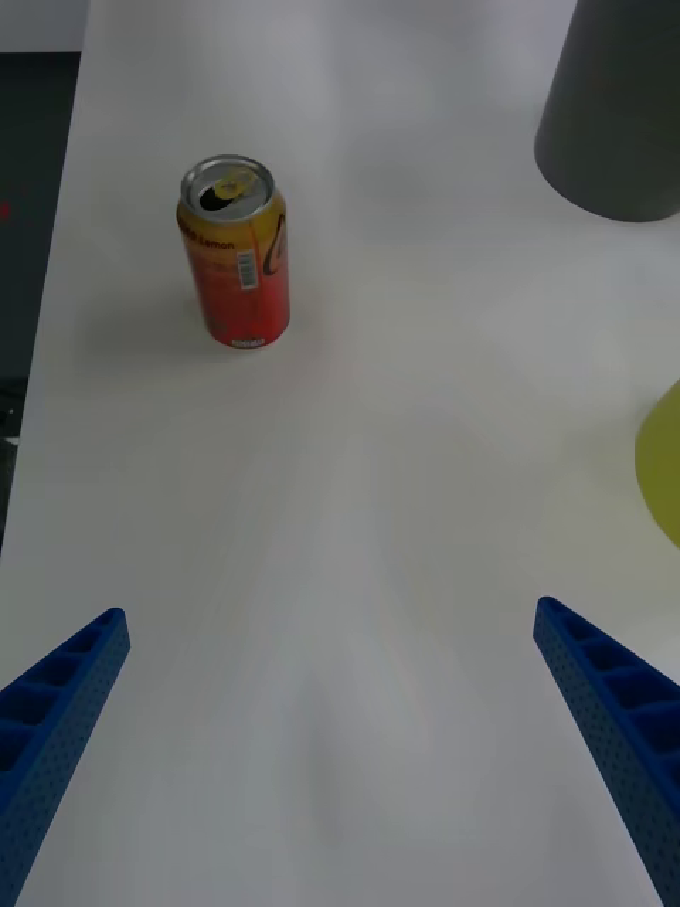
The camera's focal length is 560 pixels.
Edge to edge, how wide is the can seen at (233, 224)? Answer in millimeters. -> around 61 millimeters
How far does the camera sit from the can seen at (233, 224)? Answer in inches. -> around 12.3 inches
